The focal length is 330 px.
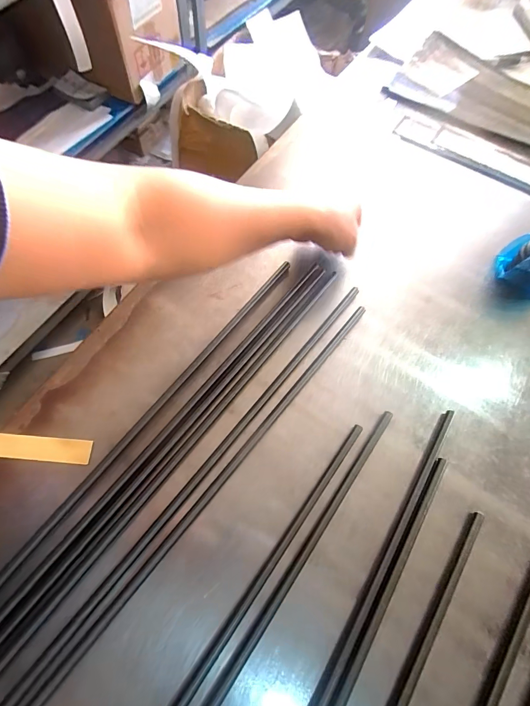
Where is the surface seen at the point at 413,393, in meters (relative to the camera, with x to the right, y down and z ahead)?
(0.176, 0.060, 0.412)

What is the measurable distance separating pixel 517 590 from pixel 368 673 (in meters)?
0.169

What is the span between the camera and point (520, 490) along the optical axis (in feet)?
1.190

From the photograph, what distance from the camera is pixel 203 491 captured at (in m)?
0.336

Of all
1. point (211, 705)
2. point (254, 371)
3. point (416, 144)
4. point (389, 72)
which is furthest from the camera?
point (389, 72)

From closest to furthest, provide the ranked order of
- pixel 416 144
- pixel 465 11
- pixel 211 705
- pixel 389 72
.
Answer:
pixel 211 705 → pixel 416 144 → pixel 389 72 → pixel 465 11

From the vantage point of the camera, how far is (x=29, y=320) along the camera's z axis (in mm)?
1193

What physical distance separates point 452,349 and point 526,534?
0.224 metres

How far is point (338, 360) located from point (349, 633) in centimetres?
29.8

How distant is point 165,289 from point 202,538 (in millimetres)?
330

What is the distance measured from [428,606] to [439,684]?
6.2 cm

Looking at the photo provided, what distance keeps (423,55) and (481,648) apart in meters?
0.935

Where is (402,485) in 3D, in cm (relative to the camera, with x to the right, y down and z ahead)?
(14.8, 15.3, 35.2)

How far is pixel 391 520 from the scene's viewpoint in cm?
33.4

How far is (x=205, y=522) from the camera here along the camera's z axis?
1.059 feet

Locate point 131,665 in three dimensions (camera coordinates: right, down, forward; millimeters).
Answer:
(-129, 303, 256)

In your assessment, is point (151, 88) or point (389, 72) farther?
point (151, 88)

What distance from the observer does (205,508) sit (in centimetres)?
32.7

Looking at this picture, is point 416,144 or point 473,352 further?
point 416,144

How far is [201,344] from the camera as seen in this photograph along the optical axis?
0.427m

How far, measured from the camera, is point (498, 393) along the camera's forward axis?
415mm

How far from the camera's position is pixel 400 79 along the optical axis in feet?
2.385

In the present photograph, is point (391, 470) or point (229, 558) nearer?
point (229, 558)
